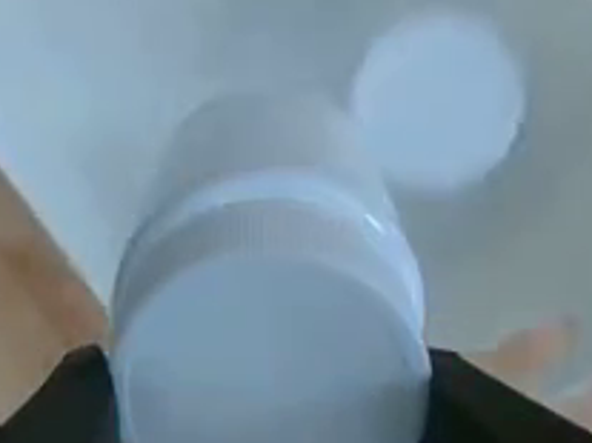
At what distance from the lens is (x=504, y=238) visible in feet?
0.688

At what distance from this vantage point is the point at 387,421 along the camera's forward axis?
102mm

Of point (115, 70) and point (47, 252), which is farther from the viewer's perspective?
point (47, 252)

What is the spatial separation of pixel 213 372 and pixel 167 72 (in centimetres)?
18.1

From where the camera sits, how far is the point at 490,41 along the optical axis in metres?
0.192

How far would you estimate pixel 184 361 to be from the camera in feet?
0.324

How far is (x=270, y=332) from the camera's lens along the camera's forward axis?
0.323 feet

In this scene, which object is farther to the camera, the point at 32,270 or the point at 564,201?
the point at 32,270

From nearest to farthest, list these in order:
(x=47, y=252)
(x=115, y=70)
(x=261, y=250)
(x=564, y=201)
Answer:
(x=261, y=250)
(x=564, y=201)
(x=115, y=70)
(x=47, y=252)

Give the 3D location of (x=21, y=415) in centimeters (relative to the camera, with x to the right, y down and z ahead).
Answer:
(-2.6, 1.8, 8.4)

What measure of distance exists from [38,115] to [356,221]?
18.8 centimetres

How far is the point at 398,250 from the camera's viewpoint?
11.1 centimetres

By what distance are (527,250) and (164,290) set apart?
0.437 ft

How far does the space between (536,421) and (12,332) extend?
0.245m

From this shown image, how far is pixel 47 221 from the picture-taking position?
0.286 metres

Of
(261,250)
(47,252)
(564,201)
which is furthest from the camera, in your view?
(47,252)

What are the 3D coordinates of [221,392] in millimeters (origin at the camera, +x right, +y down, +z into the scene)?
(-8, 19, 100)

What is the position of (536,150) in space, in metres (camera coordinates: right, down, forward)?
(0.049, -0.015, 0.200)

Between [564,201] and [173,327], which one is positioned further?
[564,201]

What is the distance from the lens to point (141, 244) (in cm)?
10.7

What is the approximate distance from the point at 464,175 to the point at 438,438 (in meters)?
0.114

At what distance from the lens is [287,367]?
0.328 ft

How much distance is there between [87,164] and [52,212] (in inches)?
0.79
